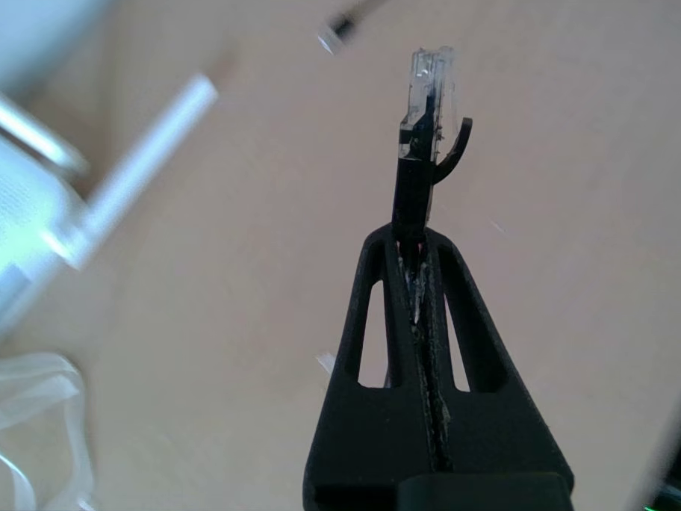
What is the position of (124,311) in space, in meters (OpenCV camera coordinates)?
(-0.163, 0.042, 0.374)

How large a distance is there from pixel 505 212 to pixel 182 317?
0.837ft

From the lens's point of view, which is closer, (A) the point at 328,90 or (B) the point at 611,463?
(B) the point at 611,463

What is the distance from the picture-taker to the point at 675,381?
324mm

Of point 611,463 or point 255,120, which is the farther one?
point 255,120

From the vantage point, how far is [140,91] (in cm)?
41.8

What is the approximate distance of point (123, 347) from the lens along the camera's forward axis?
36.8cm

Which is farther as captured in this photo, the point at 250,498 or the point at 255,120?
the point at 255,120

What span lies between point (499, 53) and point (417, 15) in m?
0.077

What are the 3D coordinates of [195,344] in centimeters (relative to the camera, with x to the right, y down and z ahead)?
(-10.7, 6.6, 36.3)

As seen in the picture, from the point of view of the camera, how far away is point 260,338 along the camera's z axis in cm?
35.9

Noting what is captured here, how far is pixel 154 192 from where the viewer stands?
39.5 cm

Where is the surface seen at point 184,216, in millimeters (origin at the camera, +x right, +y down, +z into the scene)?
(-121, -31, 387)

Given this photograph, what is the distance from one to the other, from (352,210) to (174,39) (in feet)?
0.721

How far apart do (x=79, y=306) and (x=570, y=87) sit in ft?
1.384

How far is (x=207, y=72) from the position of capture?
416 mm

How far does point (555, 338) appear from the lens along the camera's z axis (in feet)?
1.112

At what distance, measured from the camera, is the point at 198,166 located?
396mm

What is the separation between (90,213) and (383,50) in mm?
269

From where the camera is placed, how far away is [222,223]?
383 mm

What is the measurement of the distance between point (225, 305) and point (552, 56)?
329 mm
